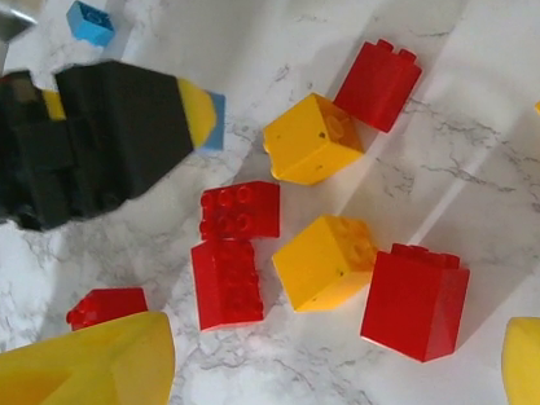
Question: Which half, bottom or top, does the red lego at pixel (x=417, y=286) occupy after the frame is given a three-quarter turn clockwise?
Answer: Top.

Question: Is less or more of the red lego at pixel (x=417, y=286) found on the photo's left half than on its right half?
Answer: Less.

